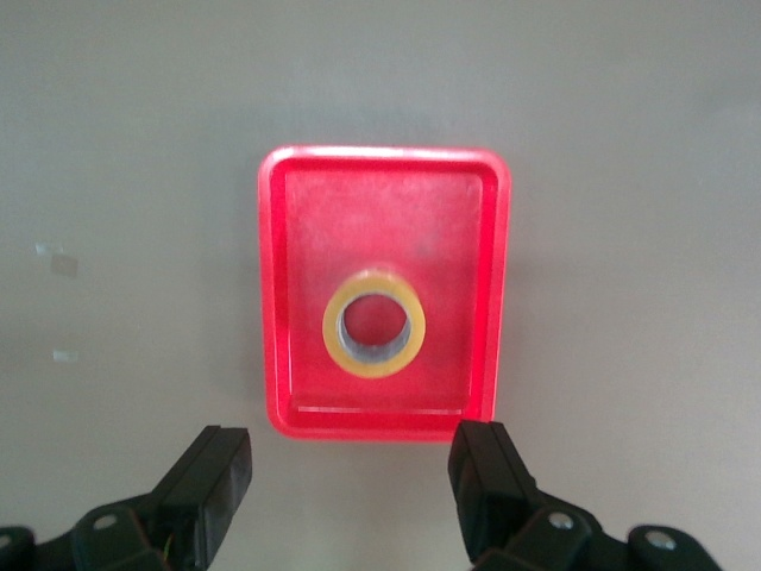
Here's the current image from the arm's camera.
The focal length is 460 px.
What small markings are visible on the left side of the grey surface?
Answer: Small, pale rectangular patches
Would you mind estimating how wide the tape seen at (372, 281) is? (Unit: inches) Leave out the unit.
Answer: 4.3
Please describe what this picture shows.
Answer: A roll of yellow tape lies in a red rectangular tray on a plain grey surface, with two black gripper fingers visible at the bottom of the view.
